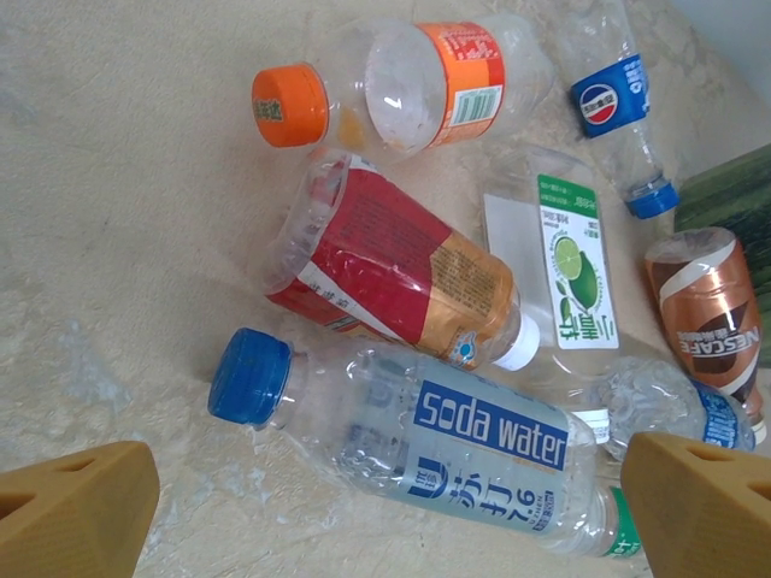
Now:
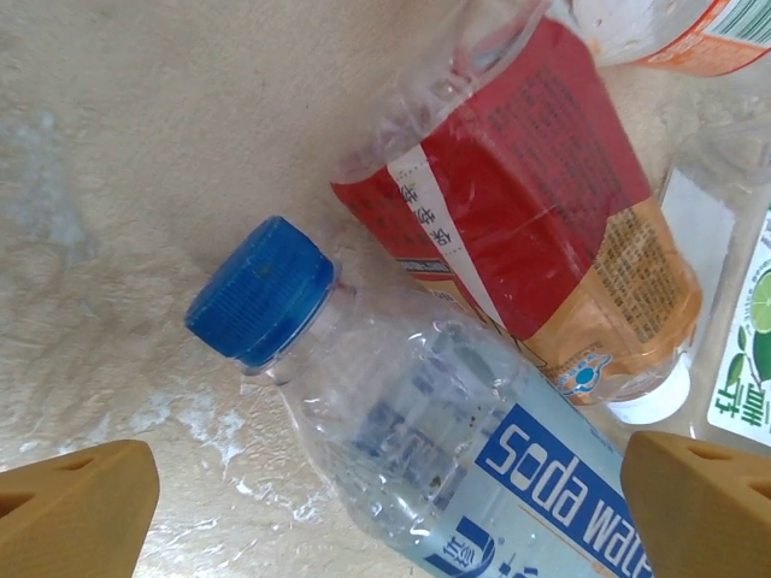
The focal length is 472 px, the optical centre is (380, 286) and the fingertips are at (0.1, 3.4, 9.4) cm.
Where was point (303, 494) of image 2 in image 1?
[323, 508]
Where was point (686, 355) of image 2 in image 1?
[525, 312]
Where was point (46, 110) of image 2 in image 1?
[72, 319]
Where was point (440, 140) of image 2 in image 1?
[320, 254]
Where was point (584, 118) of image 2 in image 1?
[392, 211]
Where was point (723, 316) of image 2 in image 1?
[543, 278]
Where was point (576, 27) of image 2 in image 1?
[369, 167]
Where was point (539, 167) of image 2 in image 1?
[378, 247]
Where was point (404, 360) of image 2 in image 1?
[349, 382]
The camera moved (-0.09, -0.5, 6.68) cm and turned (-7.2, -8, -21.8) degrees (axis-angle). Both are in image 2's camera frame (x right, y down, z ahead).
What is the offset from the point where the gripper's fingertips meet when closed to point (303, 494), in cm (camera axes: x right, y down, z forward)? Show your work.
In image 1: (323, 508)
Lens distortion: small
With the camera's turn undone = (323, 508) rotated by (7.2, 8, 21.8) degrees = (326, 415)
Parallax in y = 415 - 494 = -79 px
Pixels from centre = 415 - 286 = 129 px
Depth = (focal length × move down - pixels from centre × move ahead) / parallax = (472 × (-0.5) - 129 × 6.68) / (-79) = (-236 - 861.72) / (-79) = -1097.72 / (-79) = 13.9 cm
Right of the camera = (x - centre x) × depth / focal length = (303 - 380) × 13.9 / 472 = -2.3 cm
Down from the camera = (y - centre y) × depth / focal length = (494 - 286) × 13.9 / 472 = 6.1 cm
Offset = (right, down, depth) - fingertips = (-2.3, 6.1, 13.9) - (0.1, 3.4, 9.4) = (-2.4, 2.7, 4.5) cm
Is that point where the fingertips would close? no
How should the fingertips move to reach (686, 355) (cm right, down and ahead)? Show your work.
In image 1: (525, 312)
Lens distortion: small
With the camera's turn undone = (525, 312) rotated by (7.2, 8, 21.8) degrees = (588, 321)
Parallax in x = 588 - 686 = -98 px
Pixels from centre = 588 - 380 = 208 px
Depth = (focal length × move right - pixels from centre × move ahead) / parallax = (472 × (-0.09) - 208 × 6.68) / (-98) = (-42.48 - 1389.44) / (-98) = -1431.92 / (-98) = 14.6 cm
Right of the camera = (x - centre x) × depth / focal length = (686 - 380) × 14.6 / 472 = 9.5 cm
Down from the camera = (y - centre y) × depth / focal length = (355 - 286) × 14.6 / 472 = 2.1 cm
Offset = (right, down, depth) - fingertips = (9.5, 2.1, 14.6) - (0.1, 3.4, 9.4) = (9.4, -1.3, 5.2) cm
Is that point where the fingertips would close? no
